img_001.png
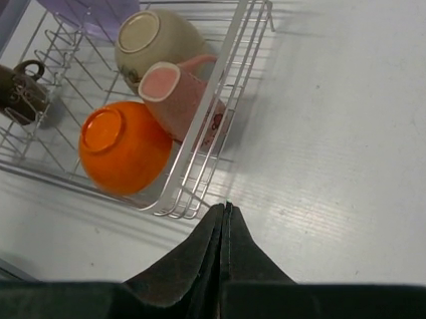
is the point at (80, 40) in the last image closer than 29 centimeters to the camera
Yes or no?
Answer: No
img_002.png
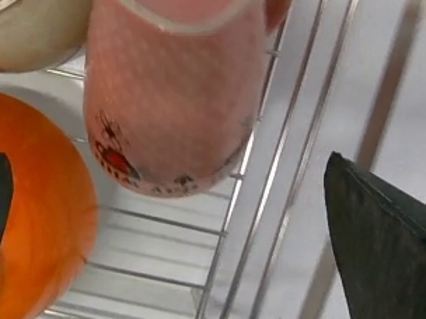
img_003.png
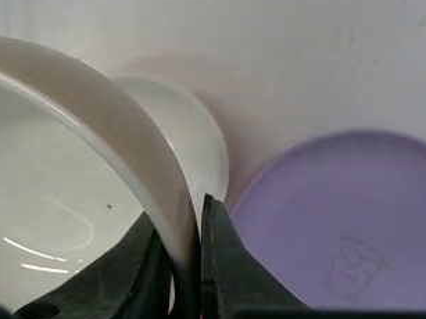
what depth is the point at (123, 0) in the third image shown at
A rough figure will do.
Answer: 38 centimeters
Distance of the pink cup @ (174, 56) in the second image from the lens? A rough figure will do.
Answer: 16 centimeters
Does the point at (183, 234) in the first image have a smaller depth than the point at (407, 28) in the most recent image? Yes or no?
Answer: No
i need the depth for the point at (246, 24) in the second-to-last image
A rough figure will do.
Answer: 16 centimeters
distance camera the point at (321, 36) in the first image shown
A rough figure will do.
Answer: 46 centimeters
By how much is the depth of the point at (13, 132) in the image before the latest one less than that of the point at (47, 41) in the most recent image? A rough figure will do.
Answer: 16 centimeters
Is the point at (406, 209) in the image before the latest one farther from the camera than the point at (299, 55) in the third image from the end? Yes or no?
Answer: No
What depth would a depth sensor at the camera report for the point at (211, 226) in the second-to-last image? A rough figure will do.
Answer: 30 centimeters
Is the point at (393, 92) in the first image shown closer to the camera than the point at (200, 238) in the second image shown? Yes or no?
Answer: No
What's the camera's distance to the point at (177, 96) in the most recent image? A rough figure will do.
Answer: 33 centimeters
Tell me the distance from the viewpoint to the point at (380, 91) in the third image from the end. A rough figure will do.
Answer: 40 centimeters
